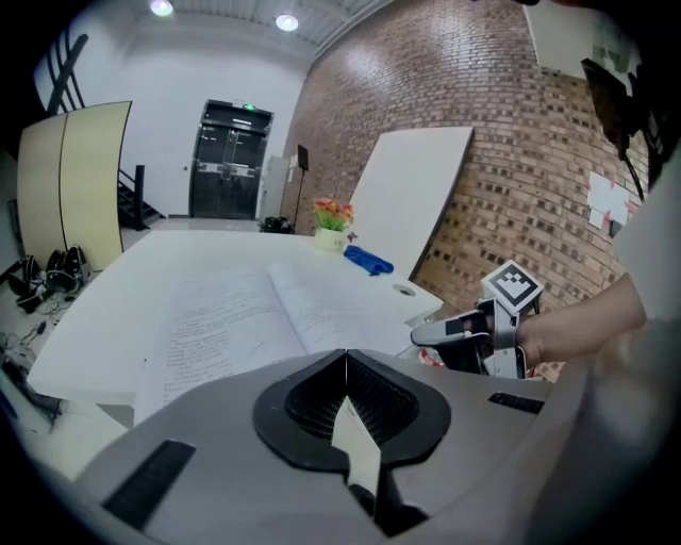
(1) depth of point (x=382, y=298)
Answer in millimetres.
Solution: 368mm
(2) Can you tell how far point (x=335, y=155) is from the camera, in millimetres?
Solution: 2002mm
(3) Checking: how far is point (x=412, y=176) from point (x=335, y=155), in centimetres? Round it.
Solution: 149cm
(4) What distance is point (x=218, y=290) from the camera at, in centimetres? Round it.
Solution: 25cm
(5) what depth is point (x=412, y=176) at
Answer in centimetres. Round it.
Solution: 103cm
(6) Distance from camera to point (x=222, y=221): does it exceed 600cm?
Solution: no
